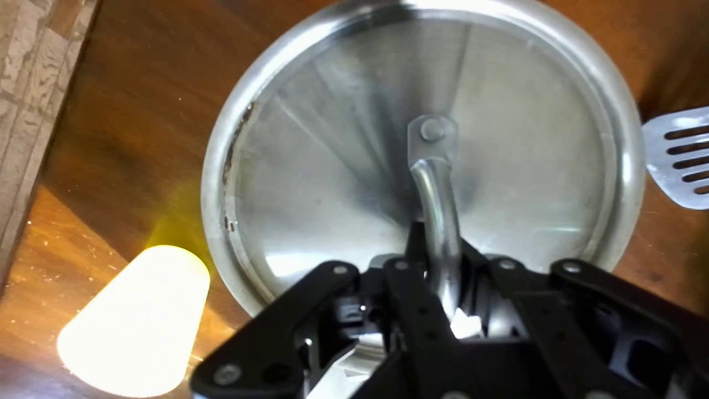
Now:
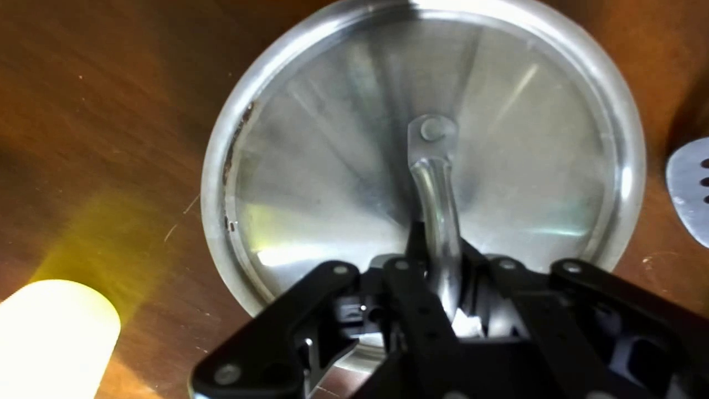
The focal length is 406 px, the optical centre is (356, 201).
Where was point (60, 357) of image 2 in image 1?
[175, 298]
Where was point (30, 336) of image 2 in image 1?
[155, 283]
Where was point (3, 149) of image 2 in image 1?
[129, 153]
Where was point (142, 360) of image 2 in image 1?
[225, 307]
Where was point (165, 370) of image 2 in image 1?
[243, 315]
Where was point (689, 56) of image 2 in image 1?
[648, 49]
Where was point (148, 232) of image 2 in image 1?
hidden
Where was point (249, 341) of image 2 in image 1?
on the gripper
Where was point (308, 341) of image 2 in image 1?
on the gripper
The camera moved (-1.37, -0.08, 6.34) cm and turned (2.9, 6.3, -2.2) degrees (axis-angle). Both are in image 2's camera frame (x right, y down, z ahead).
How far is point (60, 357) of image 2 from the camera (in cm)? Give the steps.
Match in image 1: (175, 298)
Lens distortion: small
Corrected for the turn = (175, 298) rotated by (-2.9, -6.3, 2.2) degrees = (111, 318)
Shift in x = 111 - 60 = 51 px
Pixels from centre = 111 - 356 = -245 px
Depth = (focal length * move right - pixels from centre * move ahead) / shift = (406 * (-1.37) - (-245) * 6.34) / 51 = (-556.22 - (-1553.3)) / 51 = 997.08 / 51 = 19.6 cm
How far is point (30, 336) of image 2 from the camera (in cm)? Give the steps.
Match in image 1: (155, 283)
Lens distortion: small
Corrected for the turn = (155, 283) rotated by (-2.9, -6.3, 2.2) degrees = (89, 301)
Shift in x = 89 - 30 = 59 px
Pixels from centre = 89 - 356 = -267 px
Depth = (focal length * move right - pixels from centre * move ahead) / shift = (406 * (-1.37) - (-267) * 6.34) / 59 = (-556.22 - (-1692.78)) / 59 = 1136.56 / 59 = 19.3 cm
